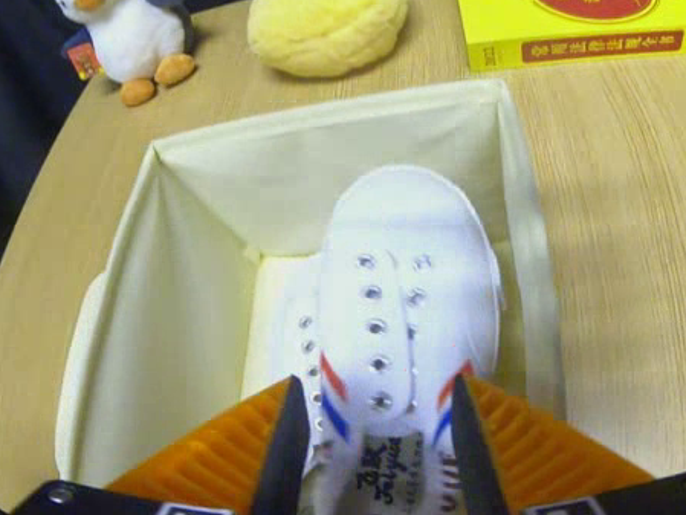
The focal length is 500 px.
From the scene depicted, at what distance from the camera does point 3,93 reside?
78.1 centimetres

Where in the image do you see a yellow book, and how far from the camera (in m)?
[582,8], 0.380 m

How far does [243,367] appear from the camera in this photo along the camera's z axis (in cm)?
35.6

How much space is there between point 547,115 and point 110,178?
0.463 m

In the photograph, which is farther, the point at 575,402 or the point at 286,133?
the point at 575,402

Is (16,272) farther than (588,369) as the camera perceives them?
Yes

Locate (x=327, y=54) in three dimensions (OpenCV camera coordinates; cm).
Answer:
(-1.6, -21.3, 42.5)

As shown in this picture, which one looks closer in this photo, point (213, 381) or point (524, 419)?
point (524, 419)

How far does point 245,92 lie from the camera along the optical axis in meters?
0.520

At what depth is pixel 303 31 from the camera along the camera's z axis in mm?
406

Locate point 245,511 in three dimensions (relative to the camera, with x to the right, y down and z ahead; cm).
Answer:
(-2.0, 6.0, 8.8)

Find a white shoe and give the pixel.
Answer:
(388, 330)

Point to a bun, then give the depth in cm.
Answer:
(329, 11), 39.2 cm

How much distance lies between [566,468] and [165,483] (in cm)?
8.6

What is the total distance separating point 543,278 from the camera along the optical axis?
0.167 meters

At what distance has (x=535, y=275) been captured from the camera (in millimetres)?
169

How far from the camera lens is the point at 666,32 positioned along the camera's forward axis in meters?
0.347

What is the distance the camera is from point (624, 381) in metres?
0.272

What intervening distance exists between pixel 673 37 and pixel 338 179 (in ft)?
1.207

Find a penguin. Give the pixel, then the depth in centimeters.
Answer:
(126, 23), 48.6 centimeters

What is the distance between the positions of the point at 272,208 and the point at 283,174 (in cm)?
4.1

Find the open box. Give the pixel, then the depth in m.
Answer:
(173, 286), 0.280 m
